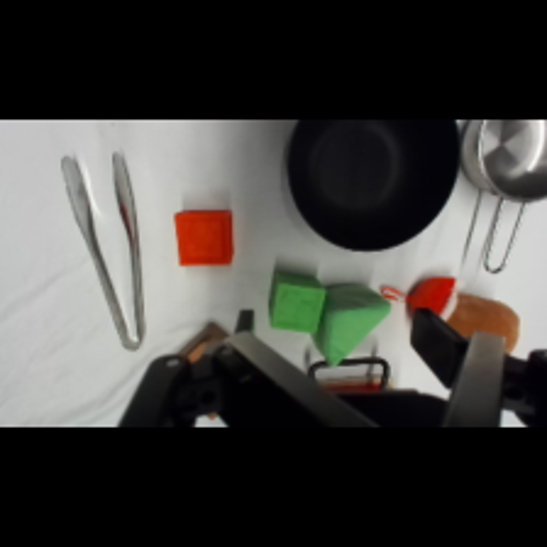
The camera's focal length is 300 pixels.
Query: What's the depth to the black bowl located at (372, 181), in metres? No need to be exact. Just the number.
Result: 0.36
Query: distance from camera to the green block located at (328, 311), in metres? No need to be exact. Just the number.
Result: 0.34
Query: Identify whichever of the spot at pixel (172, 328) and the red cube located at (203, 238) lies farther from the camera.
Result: spot at pixel (172, 328)
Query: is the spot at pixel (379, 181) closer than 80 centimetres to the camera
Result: Yep.
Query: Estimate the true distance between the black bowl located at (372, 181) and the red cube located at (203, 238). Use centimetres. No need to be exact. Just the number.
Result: 21
